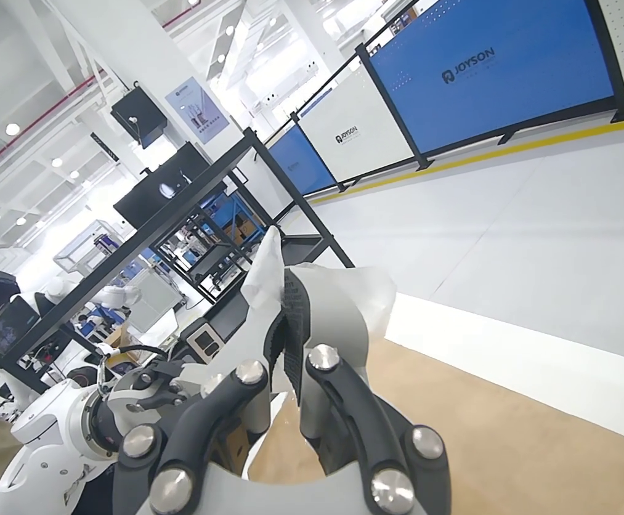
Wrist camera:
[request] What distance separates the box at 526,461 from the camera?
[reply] about 0.20 meters
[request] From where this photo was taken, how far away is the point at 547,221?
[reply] about 1.43 meters
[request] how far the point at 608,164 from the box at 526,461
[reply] about 1.89 meters
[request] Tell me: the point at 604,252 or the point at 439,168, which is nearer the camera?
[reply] the point at 604,252
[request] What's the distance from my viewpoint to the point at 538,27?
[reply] about 1.66 meters
